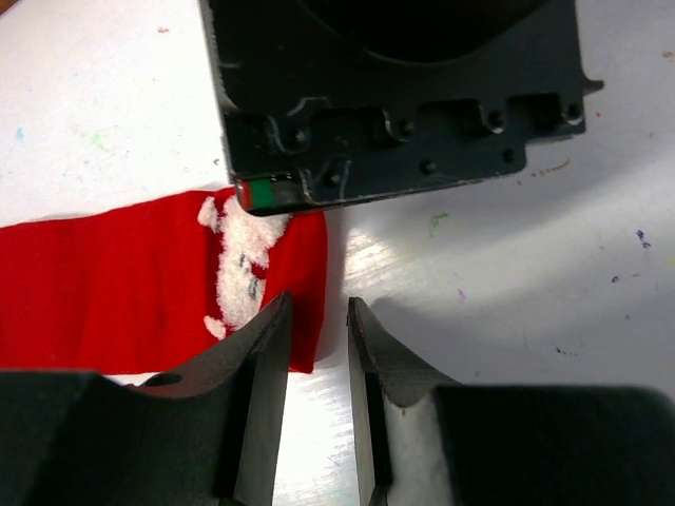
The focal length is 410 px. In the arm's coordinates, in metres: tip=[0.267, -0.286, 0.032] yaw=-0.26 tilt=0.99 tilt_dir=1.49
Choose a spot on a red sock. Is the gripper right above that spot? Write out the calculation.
Red sock: at (128, 290)
Where the gripper would land: (330, 303)
Gap right in the image ≈ -0.096 m
Gap up in the image ≈ 0.004 m
Image right, in the arm's axes = (cos(yaw), sin(yaw)) = (cos(-0.26), sin(-0.26)) = (0.966, -0.257)
Image up, in the arm's axes = (-sin(yaw), cos(yaw)) = (0.257, 0.966)
Move = gap right × image right + gap up × image up = -0.096 × (0.966, -0.257) + 0.004 × (0.257, 0.966) = (-0.092, 0.029) m
Target = tip + move = (0.267, -0.286) + (-0.092, 0.029) = (0.175, -0.257) m
Distance to move = √((-0.092)² + 0.029²) = 0.096 m
Lined up (within 0.02 m)? 0.096 ≥ 0.02, so no
